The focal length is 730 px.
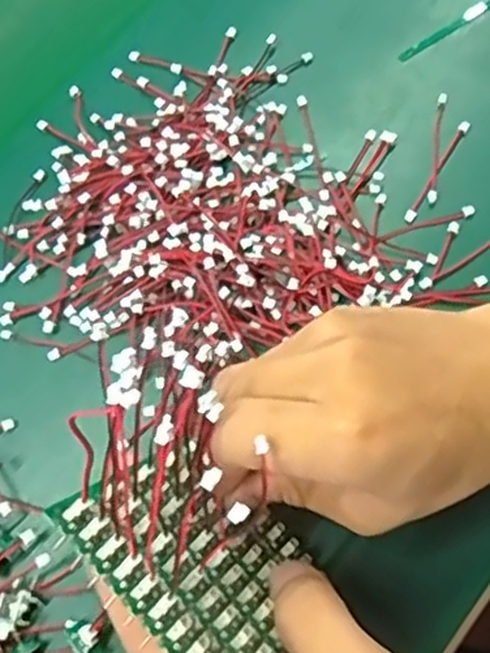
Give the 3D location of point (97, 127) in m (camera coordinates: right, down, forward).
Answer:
(-0.072, -0.098, 0.357)

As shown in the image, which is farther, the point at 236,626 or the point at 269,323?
the point at 269,323

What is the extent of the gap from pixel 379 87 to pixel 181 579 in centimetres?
24.1

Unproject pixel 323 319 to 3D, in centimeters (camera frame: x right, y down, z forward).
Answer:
(2.7, -0.2, 24.3)

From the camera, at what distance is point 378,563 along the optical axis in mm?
293

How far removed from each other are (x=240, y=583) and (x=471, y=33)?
275 mm

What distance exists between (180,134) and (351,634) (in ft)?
0.736

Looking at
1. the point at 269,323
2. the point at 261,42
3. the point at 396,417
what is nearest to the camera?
the point at 396,417

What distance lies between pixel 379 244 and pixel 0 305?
173 mm

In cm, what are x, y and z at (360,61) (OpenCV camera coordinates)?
(5.8, -13.3, 35.3)

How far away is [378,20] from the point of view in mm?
360

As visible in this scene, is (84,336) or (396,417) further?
(84,336)

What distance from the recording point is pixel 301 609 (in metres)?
0.231

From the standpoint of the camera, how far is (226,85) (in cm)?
35.3

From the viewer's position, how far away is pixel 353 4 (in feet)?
1.190

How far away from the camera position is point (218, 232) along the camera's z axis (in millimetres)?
326

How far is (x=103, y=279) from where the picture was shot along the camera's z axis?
0.336 meters

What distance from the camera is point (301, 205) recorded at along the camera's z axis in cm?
33.2

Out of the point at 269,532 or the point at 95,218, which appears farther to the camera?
the point at 95,218

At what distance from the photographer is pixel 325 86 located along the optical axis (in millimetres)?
351

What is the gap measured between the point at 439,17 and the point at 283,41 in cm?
8.2

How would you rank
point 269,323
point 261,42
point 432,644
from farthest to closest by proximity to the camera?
point 261,42 > point 269,323 > point 432,644

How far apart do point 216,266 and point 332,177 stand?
0.228 feet
